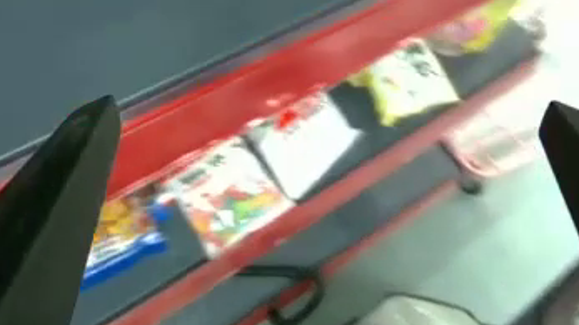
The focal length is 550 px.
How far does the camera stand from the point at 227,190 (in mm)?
669

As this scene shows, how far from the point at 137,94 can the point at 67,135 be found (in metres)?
0.173

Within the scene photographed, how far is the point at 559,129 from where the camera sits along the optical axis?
0.118 m

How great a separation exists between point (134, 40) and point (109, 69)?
0.022 m

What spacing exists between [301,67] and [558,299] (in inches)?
9.39

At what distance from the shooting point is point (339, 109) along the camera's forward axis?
76.8 cm

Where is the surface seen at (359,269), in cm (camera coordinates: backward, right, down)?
(-116.7, 14.7, 22.5)

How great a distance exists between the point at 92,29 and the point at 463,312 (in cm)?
91.8

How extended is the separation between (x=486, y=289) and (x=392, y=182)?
1.095 feet

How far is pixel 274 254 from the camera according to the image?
1.077 meters

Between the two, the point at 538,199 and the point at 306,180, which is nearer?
the point at 306,180

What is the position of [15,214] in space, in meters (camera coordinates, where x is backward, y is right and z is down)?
(-0.091, -0.045, 0.008)

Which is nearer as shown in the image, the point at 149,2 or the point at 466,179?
the point at 149,2

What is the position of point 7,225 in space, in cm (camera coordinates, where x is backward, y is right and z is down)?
(-8.9, -4.5, 1.0)

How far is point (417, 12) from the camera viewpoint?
0.351 m

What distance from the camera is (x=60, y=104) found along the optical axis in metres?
0.268

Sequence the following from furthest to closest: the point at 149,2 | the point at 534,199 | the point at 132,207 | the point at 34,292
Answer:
1. the point at 534,199
2. the point at 132,207
3. the point at 149,2
4. the point at 34,292

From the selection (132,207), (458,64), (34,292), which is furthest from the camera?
(458,64)

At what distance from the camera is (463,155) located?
4.043 ft

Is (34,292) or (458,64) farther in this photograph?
(458,64)

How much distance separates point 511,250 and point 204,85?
3.878 feet

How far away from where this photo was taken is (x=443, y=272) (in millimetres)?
1223

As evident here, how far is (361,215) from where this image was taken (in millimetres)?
1144
